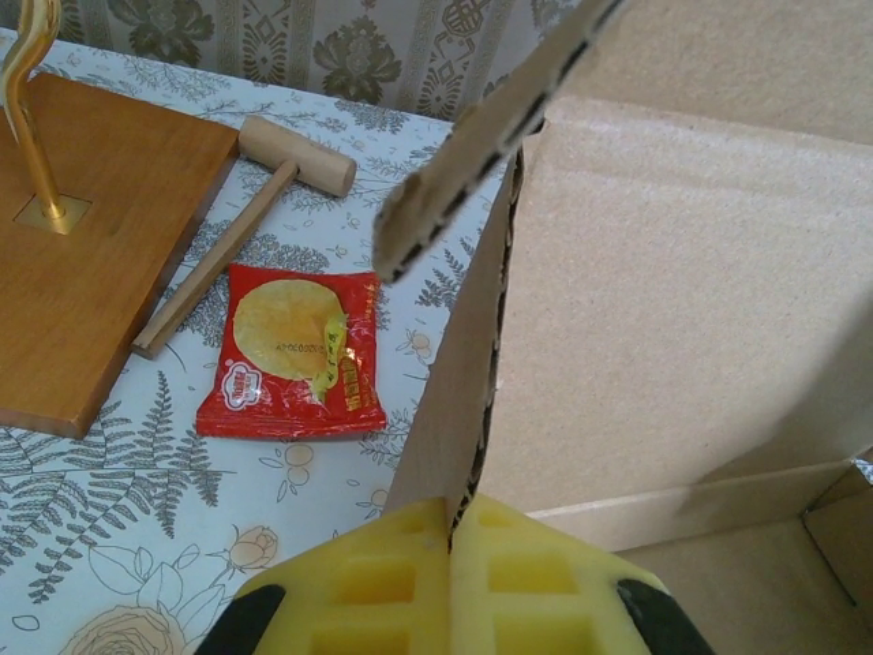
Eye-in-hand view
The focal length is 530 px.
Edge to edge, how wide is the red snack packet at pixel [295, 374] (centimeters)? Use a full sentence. To fit around the red snack packet at pixel [295, 374], the fingers should spread 7.7 centimeters.
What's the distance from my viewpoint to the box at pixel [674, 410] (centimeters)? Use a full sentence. Along the camera's viewing axis, the box at pixel [674, 410] is 17.2 centimeters out.
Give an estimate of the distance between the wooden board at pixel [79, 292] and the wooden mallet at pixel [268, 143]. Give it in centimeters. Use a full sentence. distance from the wooden board at pixel [79, 292] to the wooden mallet at pixel [268, 143] is roughly 14.6 centimeters
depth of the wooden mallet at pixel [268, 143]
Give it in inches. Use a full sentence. The distance from the camera to the wooden mallet at pixel [268, 143] is 13.2 inches.
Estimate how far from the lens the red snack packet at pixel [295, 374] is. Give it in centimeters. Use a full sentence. The red snack packet at pixel [295, 374] is at a depth of 25.5 centimeters.
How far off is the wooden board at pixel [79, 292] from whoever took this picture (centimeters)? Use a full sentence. The camera is separated from the wooden board at pixel [79, 292] by 24.5 centimeters.
